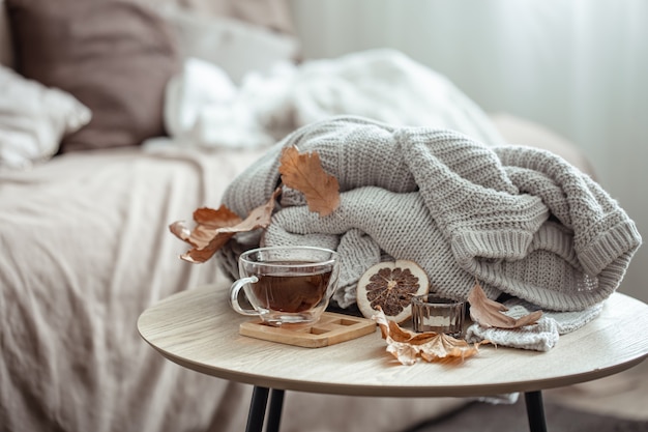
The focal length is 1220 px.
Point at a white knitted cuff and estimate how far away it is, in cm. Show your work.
Pixel: (534, 332)
Endpoints: (466, 337), (599, 313)
Span in pixels = sqrt((599 - 466)**2 + (337 - 313)**2) = 135 px
Physical span ~ 13.5 cm
Distance = focal length * physical span / span in pixels = 1220 * 13.5 / 135 = 122.0 cm
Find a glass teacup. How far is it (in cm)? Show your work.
Pixel: (286, 283)
Endpoints: (230, 291), (337, 276)
Span in pixels = sqrt((337 - 230)**2 + (291 - 276)**2) = 108 px
Physical span ~ 11.0 cm
Distance = focal length * physical span / span in pixels = 1220 * 11.0 / 108 = 124.3 cm
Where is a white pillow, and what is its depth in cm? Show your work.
Pixel: (230, 42)
Endpoints: (158, 10), (295, 59)
Span in pixels = sqrt((295 - 158)**2 + (59 - 10)**2) = 145 px
Physical span ~ 33.2 cm
Distance = focal length * physical span / span in pixels = 1220 * 33.2 / 145 = 279.3 cm
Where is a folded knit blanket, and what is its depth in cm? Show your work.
Pixel: (448, 212)
Endpoints: (234, 181), (638, 247)
Span in pixels = sqrt((638 - 234)**2 + (247 - 181)**2) = 409 px
Physical span ~ 43.3 cm
Distance = focal length * physical span / span in pixels = 1220 * 43.3 / 409 = 129.2 cm
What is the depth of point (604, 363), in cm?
114.5
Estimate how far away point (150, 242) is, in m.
1.76
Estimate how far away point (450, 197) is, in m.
1.27
